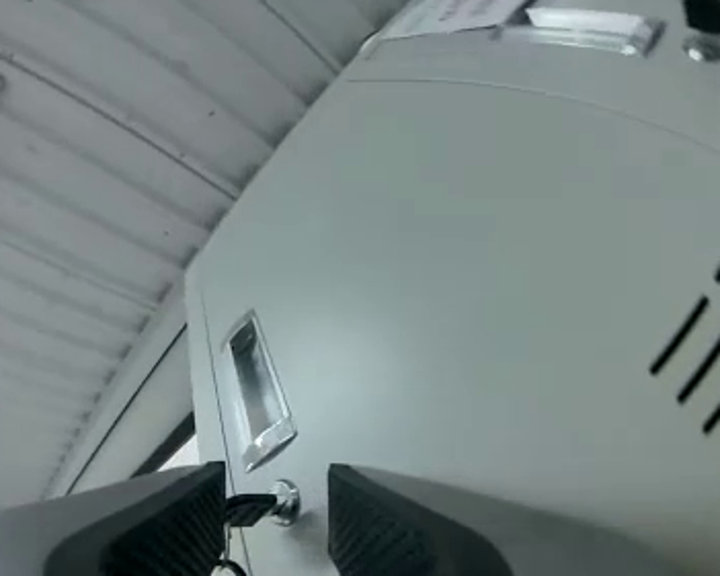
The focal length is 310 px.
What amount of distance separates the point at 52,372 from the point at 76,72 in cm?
165.8

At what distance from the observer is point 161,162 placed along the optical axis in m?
1.09

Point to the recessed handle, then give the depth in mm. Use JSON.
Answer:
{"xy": [253, 376], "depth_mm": 175}

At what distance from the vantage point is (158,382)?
1342 mm

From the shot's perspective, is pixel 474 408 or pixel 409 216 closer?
pixel 474 408

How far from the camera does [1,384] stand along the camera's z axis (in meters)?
1.04

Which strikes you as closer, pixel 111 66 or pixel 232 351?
pixel 232 351

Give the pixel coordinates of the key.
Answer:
(257, 511)

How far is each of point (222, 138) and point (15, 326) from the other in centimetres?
149.7

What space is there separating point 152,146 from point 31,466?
291.5cm

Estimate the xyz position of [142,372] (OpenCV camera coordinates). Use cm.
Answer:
(-113.8, 44.3, 133.6)

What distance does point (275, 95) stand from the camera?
1.20m

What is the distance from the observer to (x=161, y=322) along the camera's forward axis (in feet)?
4.23

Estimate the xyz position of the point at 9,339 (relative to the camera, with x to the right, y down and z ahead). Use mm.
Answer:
(-1870, 242, 985)

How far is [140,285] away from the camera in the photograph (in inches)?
51.43

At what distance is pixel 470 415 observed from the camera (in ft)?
0.41

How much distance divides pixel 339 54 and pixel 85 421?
8.983 ft

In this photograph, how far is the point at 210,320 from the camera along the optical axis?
0.799 ft

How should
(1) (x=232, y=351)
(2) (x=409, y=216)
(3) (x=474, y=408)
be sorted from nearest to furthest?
(3) (x=474, y=408)
(2) (x=409, y=216)
(1) (x=232, y=351)
